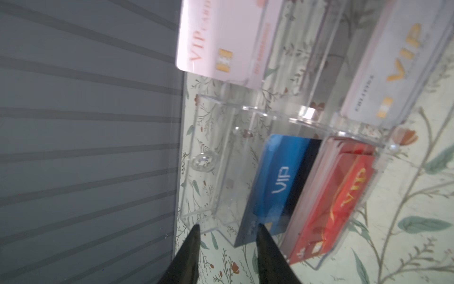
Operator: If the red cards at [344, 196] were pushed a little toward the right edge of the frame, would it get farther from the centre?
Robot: yes
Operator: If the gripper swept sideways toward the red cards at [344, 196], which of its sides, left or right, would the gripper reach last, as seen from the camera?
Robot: right
